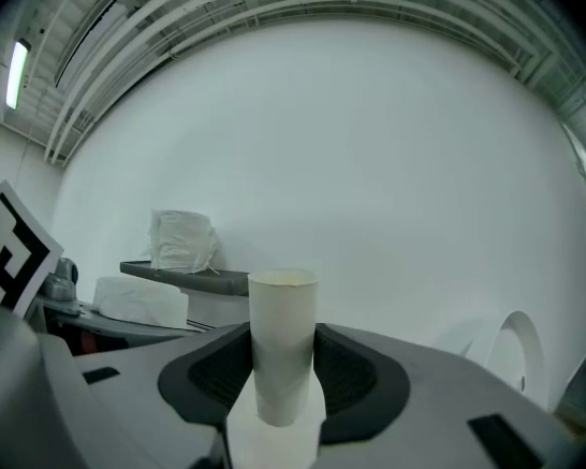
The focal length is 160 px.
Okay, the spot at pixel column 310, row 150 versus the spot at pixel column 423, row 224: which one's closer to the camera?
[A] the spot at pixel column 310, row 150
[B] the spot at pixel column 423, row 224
B
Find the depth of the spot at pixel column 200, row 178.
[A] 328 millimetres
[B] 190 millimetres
A
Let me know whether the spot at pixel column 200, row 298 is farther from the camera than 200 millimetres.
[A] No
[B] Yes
B
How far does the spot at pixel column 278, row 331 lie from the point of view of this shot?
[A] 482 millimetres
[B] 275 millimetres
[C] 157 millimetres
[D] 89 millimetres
D
